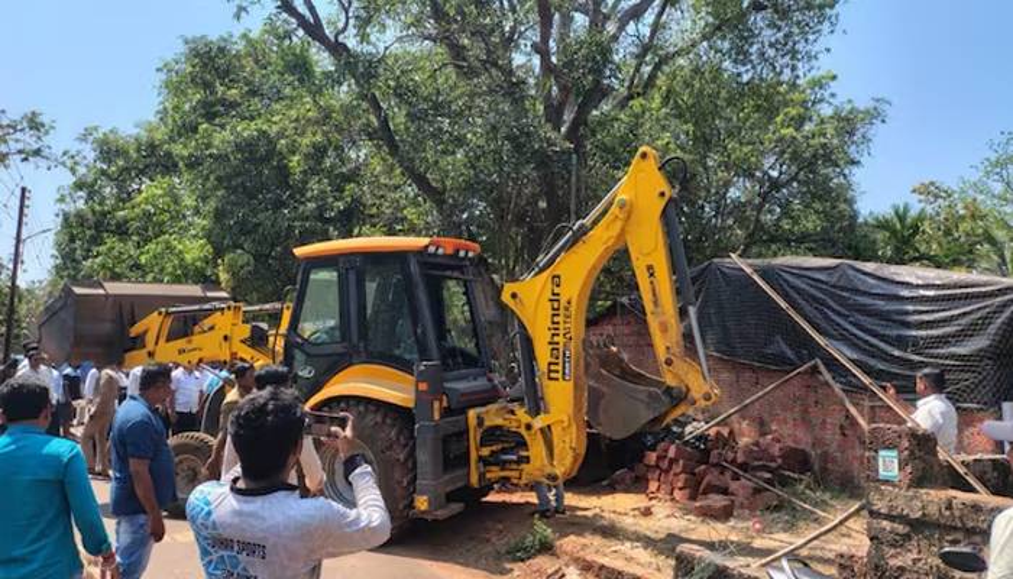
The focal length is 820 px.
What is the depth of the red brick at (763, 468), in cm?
890.6
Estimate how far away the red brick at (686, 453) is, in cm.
885.2
